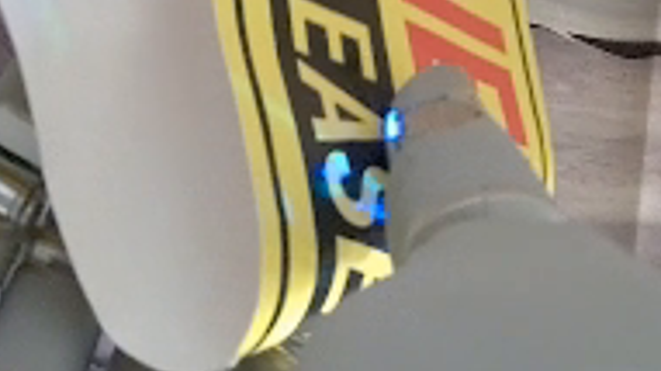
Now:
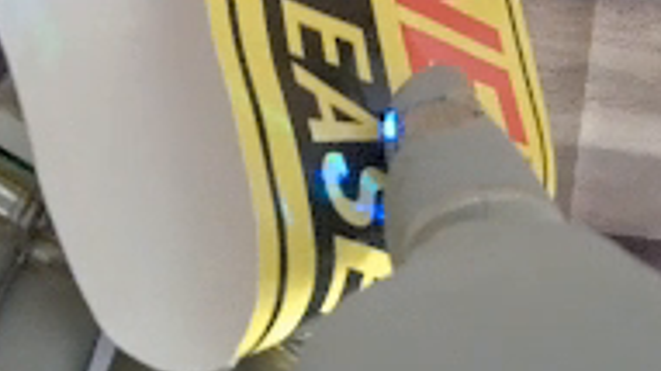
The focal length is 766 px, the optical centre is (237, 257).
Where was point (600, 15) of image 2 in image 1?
[657, 83]
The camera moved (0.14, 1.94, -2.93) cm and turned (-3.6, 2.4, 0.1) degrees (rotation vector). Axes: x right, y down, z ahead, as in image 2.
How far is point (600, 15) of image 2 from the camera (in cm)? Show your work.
In image 1: (657, 83)
Lens distortion: small, but non-square pixels can throw off triangulation
Depth ≈ 55.7 cm
